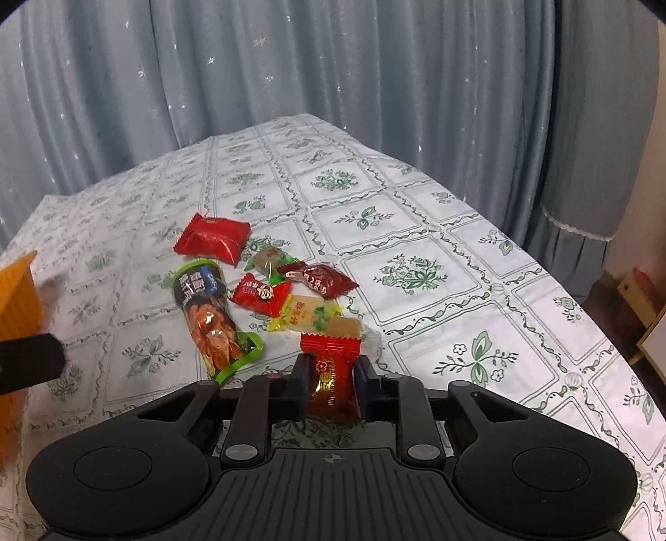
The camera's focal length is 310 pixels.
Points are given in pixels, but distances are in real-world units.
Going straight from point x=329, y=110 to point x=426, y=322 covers 31.1 inches.
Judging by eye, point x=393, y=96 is 30.3 inches from the camera.
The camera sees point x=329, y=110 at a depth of 30.7 inches.
